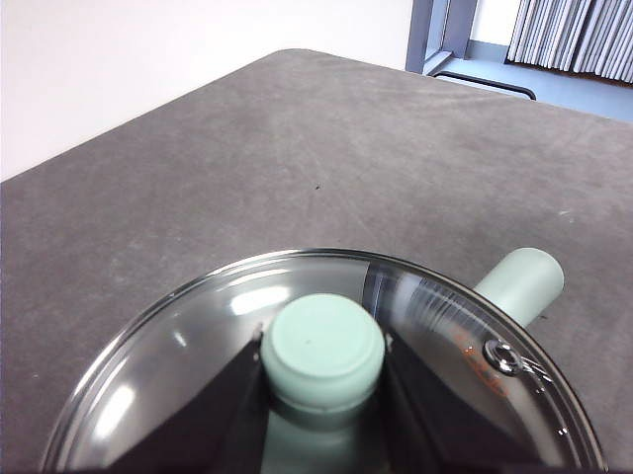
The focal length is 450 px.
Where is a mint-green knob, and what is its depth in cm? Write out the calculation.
Position in the image: (321, 345)
Edge pixels: (262, 346), (382, 361)
Span in the image = √((382 − 262)² + (361 − 346)²) = 121 px
Real span ≈ 2.7 cm
Distance from the camera = focal length × real span / span in the image = 450 × 2.7 / 121 = 10.0 cm
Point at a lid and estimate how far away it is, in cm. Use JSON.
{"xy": [168, 355], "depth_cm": 16.4}
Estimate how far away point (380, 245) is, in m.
0.42
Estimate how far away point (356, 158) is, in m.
0.54
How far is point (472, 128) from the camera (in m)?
0.60
